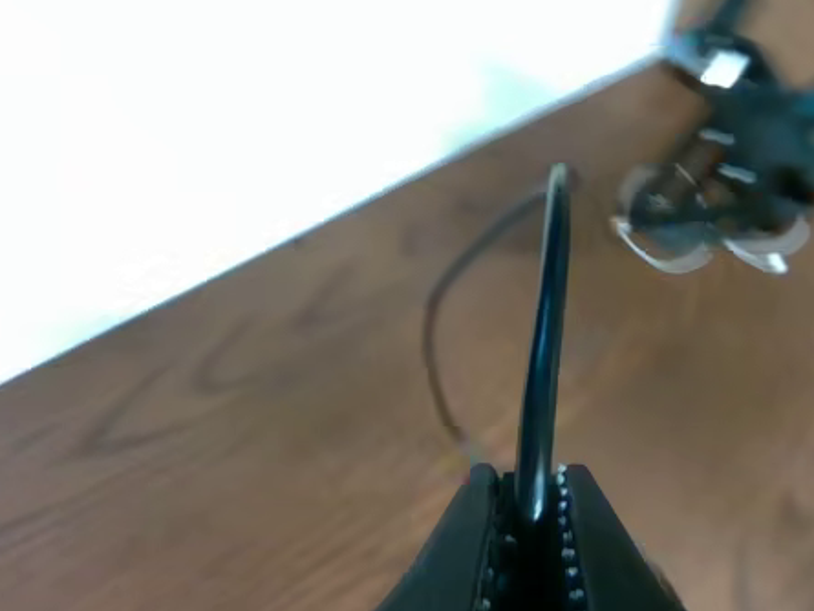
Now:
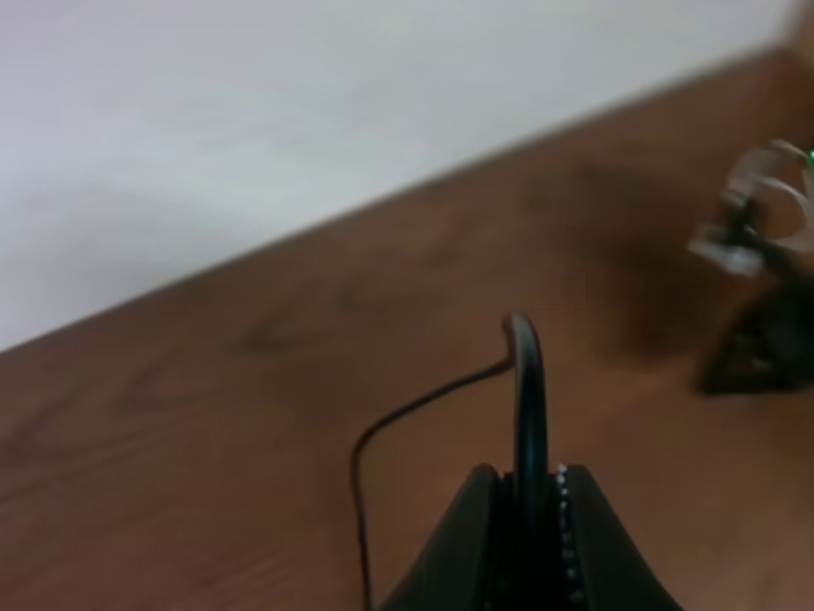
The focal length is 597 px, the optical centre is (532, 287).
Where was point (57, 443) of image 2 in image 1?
out of view
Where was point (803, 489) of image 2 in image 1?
[711, 528]
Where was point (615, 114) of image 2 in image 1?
[497, 146]
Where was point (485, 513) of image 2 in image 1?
on the gripper
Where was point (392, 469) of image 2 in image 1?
[258, 572]
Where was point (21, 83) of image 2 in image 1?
out of view
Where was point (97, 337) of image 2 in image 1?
out of view
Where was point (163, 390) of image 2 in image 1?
out of view
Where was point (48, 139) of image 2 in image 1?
out of view
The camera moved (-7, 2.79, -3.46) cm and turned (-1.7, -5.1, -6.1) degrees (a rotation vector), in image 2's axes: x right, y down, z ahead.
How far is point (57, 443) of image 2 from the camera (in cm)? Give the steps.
Same point in image 1: out of view, so can't triangulate
Depth ≈ 48.9 cm
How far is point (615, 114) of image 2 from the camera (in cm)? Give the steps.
Same point in image 1: (497, 146)
Lens distortion: small
With the camera's turn undone = (497, 146) rotated by (1.7, 5.1, 6.1) degrees = (566, 127)
Disparity in x = 566 − 615 = -49 px
Pixels from centre = 566 − 532 = 34 px
Depth = (focal length × move right − pixels from centre × move ahead) ÷ disparity = (597 × (-7) − 34 × (-3.46)) ÷ (-49) = (-4179 − (-117.64)) ÷ (-49) = -4061.36 ÷ (-49) = 82.9 cm
